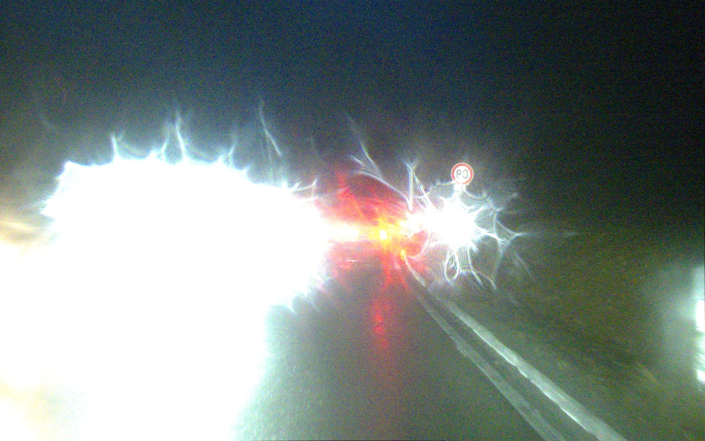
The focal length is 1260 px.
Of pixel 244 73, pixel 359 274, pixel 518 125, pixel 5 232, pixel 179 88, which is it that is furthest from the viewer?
pixel 244 73

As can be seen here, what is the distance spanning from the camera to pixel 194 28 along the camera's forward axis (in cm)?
6957

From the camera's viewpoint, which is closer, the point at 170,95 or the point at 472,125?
the point at 472,125

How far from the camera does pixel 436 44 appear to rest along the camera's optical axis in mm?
32887

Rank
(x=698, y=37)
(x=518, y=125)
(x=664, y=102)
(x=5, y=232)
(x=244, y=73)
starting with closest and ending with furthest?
(x=5, y=232) → (x=698, y=37) → (x=664, y=102) → (x=518, y=125) → (x=244, y=73)

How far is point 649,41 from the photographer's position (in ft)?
85.8

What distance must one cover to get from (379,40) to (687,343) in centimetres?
2549

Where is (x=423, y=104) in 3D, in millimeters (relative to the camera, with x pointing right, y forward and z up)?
(1934, 33357, 2925)

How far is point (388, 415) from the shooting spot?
9108 millimetres

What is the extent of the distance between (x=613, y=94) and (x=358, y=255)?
8.95 m

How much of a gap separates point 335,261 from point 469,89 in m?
10.1

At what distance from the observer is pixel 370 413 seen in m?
9.20

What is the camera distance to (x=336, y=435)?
8.30 m

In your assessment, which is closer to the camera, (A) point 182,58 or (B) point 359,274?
(B) point 359,274

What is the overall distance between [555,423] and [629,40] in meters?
22.1

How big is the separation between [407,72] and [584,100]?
15.3 ft

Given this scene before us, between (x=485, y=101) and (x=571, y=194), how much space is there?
3.33 m

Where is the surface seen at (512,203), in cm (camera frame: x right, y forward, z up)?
(427, 3308, 34)

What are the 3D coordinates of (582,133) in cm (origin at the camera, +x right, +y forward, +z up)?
(659, 3568, 231)

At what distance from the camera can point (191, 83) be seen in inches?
2748

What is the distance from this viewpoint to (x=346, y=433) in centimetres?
839

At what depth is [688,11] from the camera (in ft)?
73.6

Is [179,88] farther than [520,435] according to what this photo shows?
Yes
